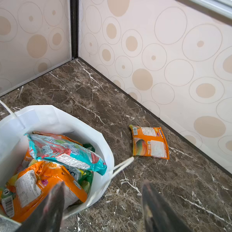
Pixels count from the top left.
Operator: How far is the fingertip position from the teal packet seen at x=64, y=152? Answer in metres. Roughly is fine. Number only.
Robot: 0.16
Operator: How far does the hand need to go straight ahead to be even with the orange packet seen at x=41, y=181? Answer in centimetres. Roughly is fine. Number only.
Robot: 10
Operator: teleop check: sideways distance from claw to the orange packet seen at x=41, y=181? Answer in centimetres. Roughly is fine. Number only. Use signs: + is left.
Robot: +11
